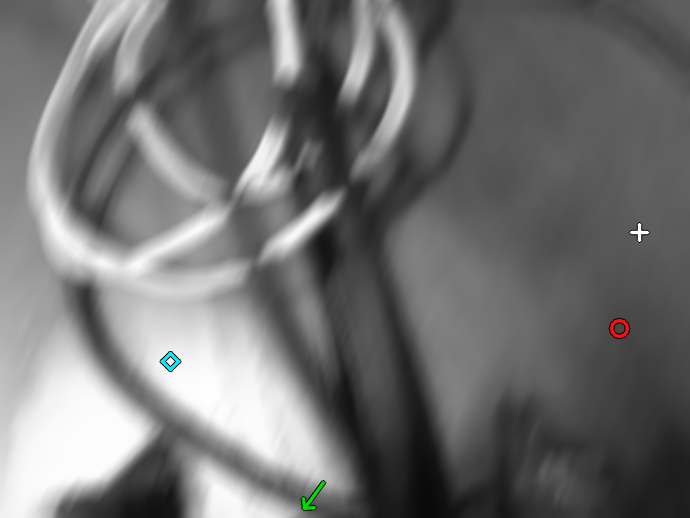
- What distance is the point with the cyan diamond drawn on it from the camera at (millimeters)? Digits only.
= 176
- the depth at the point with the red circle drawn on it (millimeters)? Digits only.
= 151
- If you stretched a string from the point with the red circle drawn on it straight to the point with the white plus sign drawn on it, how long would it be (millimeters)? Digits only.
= 23
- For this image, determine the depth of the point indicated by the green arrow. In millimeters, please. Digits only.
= 156
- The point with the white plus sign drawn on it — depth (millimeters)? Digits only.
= 154
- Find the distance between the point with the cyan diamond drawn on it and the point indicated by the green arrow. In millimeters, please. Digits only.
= 52
